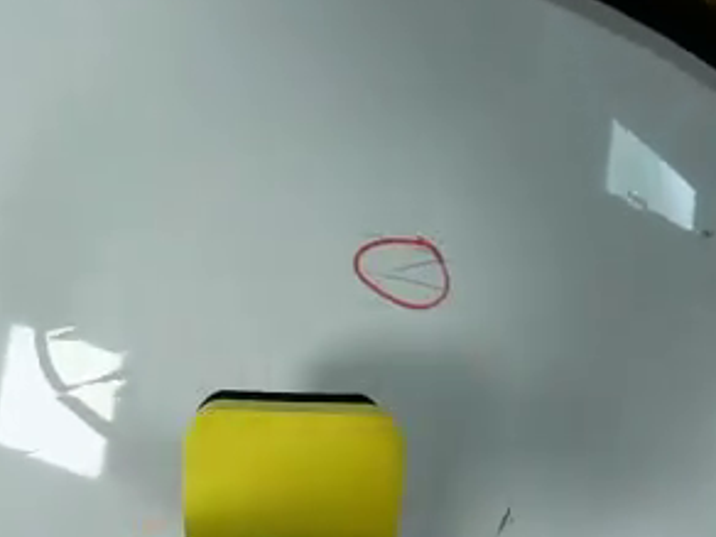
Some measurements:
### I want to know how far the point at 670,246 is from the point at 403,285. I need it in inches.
About 5.0 in.

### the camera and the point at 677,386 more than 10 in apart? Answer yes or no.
No.

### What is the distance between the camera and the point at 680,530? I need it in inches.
Depth: 7.3 in.

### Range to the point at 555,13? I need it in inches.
Looks like 8.3 in.

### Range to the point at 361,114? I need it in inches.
About 7.6 in from the camera.

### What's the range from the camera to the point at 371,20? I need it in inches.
Looks like 7.8 in.

